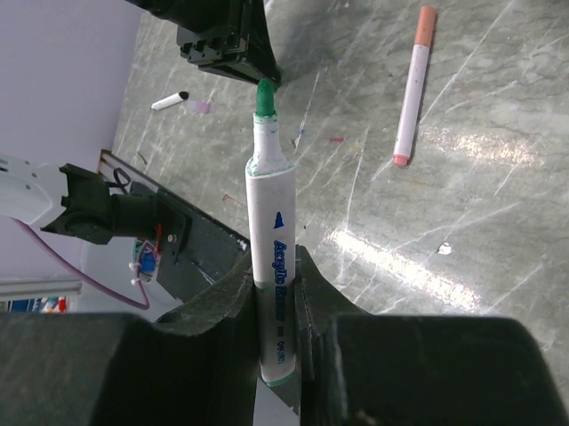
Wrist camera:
- Which one is more distant from the lens: the spot at (226, 311) or the spot at (362, 67)?
- the spot at (362, 67)
- For my depth test, please say which of the spot at (313, 395) and the spot at (444, 180) is the farther object.
- the spot at (444, 180)
- Give me the depth of the spot at (348, 168). No need to be exact. Write numbers in words.
- thirty-one centimetres
- Which is the more faraway one, the spot at (257, 65) or the spot at (196, 102)?
- the spot at (196, 102)
